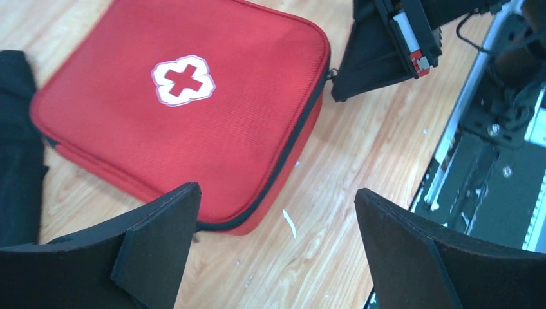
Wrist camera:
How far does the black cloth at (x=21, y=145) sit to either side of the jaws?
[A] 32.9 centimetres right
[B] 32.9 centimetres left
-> B
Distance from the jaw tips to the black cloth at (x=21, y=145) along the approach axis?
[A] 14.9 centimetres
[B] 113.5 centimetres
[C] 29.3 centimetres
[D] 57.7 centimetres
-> A
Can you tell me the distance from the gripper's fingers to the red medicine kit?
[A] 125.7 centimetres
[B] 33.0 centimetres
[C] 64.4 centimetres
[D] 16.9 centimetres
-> D
